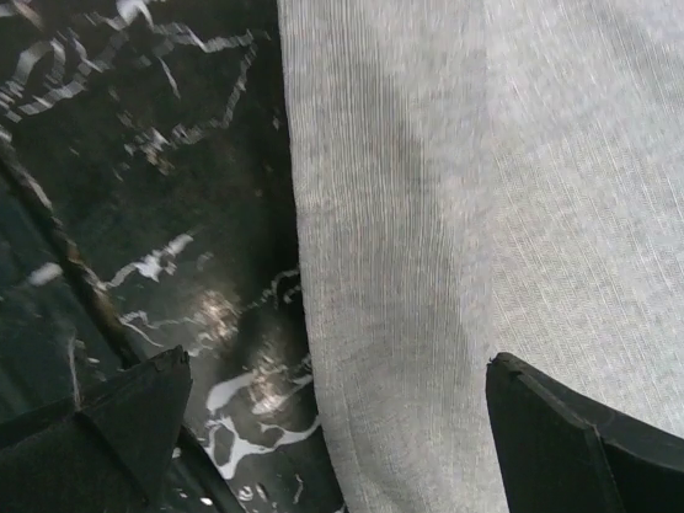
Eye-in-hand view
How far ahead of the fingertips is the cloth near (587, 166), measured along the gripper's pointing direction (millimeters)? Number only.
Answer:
116
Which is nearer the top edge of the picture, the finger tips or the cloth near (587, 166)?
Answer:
the cloth near (587, 166)
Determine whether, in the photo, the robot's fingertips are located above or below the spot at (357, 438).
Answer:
above
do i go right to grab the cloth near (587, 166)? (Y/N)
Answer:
Y
